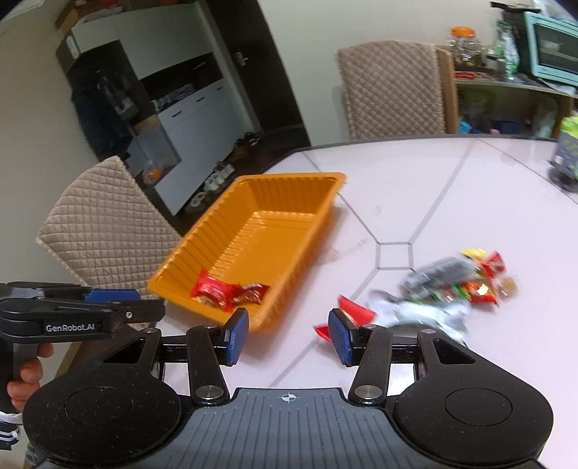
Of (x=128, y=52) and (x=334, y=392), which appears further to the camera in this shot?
(x=128, y=52)

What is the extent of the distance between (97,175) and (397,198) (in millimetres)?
937

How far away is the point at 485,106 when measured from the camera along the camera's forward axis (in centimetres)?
94.5

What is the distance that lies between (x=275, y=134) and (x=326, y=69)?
6.412 feet

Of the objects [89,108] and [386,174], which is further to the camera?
[89,108]

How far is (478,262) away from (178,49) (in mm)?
2901

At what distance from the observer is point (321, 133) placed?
1449 millimetres

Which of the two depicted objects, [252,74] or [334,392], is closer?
[334,392]

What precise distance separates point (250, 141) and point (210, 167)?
26.97 inches

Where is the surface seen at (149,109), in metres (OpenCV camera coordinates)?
(-1.172, -1.170, 1.817)

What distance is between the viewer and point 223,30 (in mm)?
2259

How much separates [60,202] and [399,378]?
0.998m

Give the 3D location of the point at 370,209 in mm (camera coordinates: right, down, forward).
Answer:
(130, -64, 417)

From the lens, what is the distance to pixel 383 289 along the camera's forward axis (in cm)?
31.0

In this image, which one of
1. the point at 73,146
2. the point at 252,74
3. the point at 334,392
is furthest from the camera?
the point at 252,74

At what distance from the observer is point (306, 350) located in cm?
28.7

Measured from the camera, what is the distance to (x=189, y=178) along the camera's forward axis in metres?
2.283

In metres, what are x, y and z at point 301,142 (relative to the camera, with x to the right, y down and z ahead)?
(0.121, -1.087, 2.587)

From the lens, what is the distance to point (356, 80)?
3.133ft

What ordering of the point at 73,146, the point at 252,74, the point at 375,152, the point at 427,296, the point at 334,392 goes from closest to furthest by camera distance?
the point at 334,392 < the point at 427,296 < the point at 375,152 < the point at 73,146 < the point at 252,74

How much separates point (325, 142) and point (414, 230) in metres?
1.281

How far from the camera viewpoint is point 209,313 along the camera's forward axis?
0.913 feet

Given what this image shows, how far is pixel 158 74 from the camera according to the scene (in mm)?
1833
